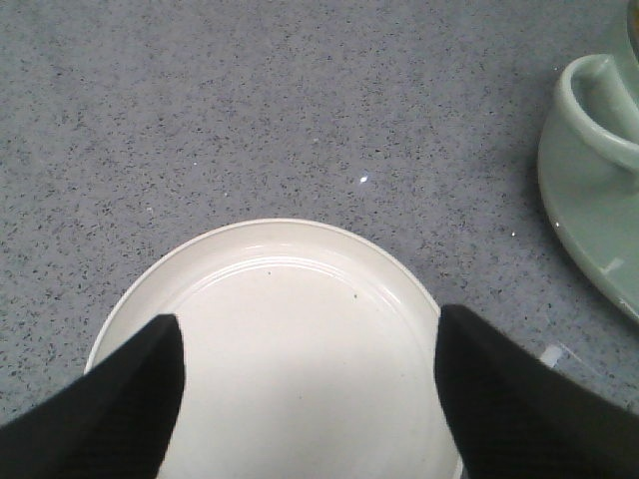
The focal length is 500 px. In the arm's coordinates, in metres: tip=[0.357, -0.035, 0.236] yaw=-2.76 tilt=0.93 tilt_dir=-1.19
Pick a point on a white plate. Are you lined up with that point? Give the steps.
White plate: at (310, 329)
Going straight down, the gripper lands at: (299, 443)
Error right in the picture ~ 0.005 m
Error up in the picture ~ 0.061 m
Picture right, in the arm's axes = (cos(yaw), sin(yaw)) = (cos(-2.76), sin(-2.76)) = (-0.928, -0.372)
Picture up, in the arm's axes = (-sin(yaw), cos(yaw)) = (0.372, -0.928)
Move = error right * picture right + error up * picture up = 0.005 * (-0.928, -0.372) + 0.061 * (0.372, -0.928) = (0.018, -0.058) m
Target = tip + move = (0.357, -0.035) + (0.018, -0.058) = (0.375, -0.093) m
Length of the move = sqrt(0.018**2 + (-0.058)**2) = 0.061 m
Lined up (within 0.02 m)? 0.061 >= 0.02, so no
